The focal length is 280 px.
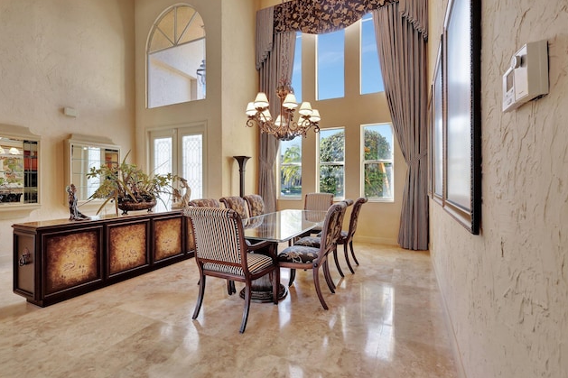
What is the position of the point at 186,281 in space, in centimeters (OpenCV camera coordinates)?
(-117, 111, 338)

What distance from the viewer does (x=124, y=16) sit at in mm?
6001

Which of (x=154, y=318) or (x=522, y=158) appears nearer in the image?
(x=522, y=158)

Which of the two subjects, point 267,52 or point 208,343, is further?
point 267,52

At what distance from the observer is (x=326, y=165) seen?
19.1 feet

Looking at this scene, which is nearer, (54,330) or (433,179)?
(54,330)

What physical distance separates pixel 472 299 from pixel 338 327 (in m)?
1.15

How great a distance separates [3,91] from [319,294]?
529cm

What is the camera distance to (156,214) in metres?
3.69

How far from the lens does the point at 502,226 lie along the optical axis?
3.16 feet

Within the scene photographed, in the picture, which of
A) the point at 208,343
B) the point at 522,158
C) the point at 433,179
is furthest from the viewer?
the point at 433,179

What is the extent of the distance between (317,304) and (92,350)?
1.82 m

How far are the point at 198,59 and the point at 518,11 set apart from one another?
20.4 ft

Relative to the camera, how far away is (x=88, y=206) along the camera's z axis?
5.25 metres

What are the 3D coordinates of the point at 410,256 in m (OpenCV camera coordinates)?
(1.99, 1.06, 4.42)

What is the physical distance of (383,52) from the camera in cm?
507

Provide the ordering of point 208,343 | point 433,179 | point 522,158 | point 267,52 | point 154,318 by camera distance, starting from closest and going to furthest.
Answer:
point 522,158 → point 208,343 → point 154,318 → point 433,179 → point 267,52

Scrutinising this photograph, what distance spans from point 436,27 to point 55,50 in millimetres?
5816

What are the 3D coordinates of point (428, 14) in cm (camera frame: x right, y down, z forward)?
(232, -280, 453)

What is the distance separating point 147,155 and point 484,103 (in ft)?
20.8

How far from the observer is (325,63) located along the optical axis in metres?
5.85

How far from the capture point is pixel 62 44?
486cm

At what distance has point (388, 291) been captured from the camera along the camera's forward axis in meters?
3.02
